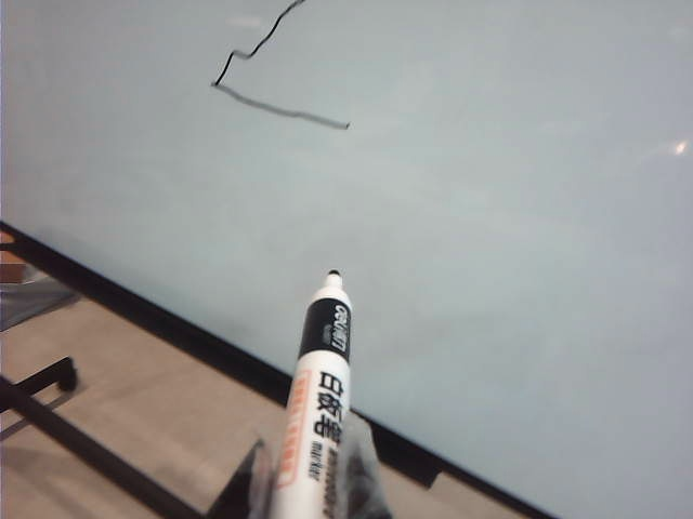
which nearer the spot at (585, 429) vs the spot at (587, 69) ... spot at (587, 69)
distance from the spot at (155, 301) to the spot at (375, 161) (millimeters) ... 343
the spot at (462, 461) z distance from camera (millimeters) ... 417
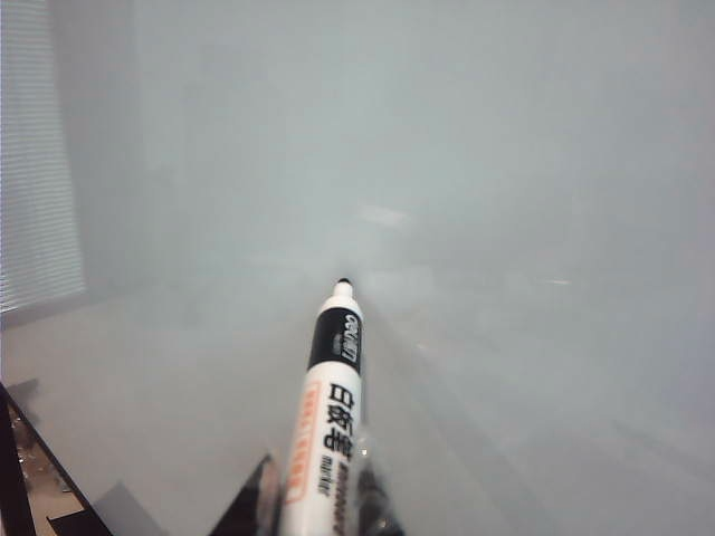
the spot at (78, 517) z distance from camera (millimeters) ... 520
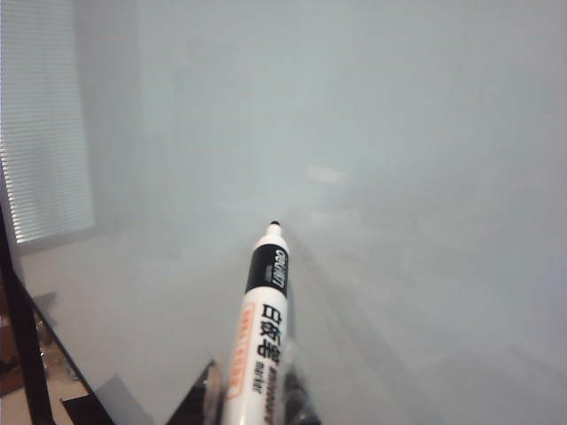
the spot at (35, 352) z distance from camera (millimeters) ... 867
